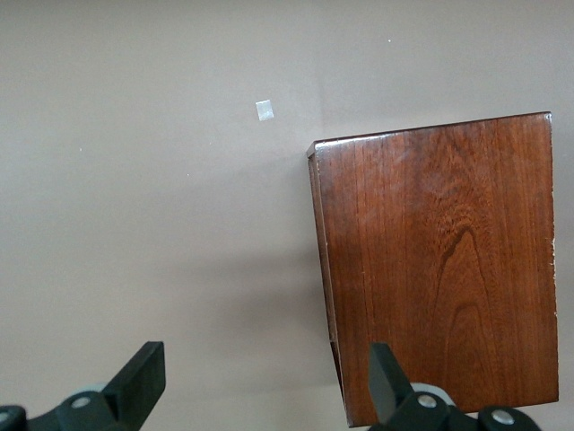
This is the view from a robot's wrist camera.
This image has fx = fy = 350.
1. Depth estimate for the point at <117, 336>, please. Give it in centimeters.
The point at <117, 336> sits about 62.0 cm away.
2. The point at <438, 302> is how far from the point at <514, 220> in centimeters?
I'd say 12.5 cm.
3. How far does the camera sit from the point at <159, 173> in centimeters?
58.2 cm, roughly.
